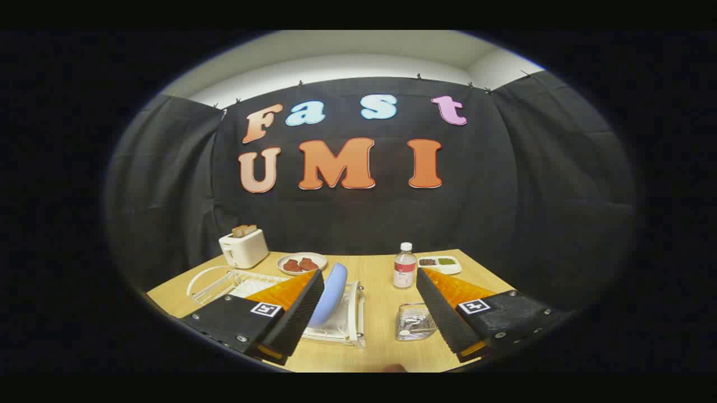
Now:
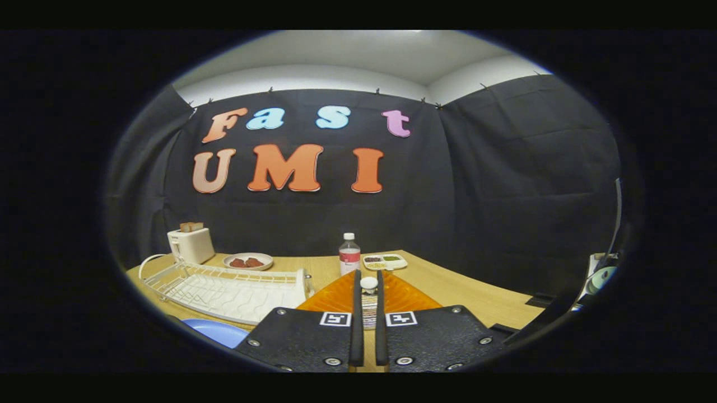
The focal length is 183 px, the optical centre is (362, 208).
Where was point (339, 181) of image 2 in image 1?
[395, 176]
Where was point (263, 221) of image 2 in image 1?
[317, 220]
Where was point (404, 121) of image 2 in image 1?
[457, 107]
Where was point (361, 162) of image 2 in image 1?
[417, 154]
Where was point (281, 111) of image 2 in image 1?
[319, 104]
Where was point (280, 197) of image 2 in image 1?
[333, 195]
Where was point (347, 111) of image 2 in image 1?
[392, 99]
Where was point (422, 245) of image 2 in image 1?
[480, 244]
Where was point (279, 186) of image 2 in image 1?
[331, 183]
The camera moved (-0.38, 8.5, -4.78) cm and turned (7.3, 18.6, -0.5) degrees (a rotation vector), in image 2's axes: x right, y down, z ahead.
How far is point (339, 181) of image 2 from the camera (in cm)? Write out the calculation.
Same point in image 1: (395, 176)
Lens distortion: small
With the camera's turn undone = (395, 176) rotated by (-7.3, -18.6, 0.5) degrees = (335, 200)
Disparity in y = 200 - 181 = 19 px
Pixels from centre = 200 - 208 = -8 px
Depth = (focal length × move down - pixels from centre × move ahead) / disparity = (183 × 8.5 - (-8) × (-4.78)) / 19 = (1555.5 - 38.24) / 19 = 1517.26 / 19 = 79.9 cm
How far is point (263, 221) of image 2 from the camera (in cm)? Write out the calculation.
Same point in image 1: (317, 220)
Lens distortion: too large to triangulate
Estimated depth ≈ 70.9 cm
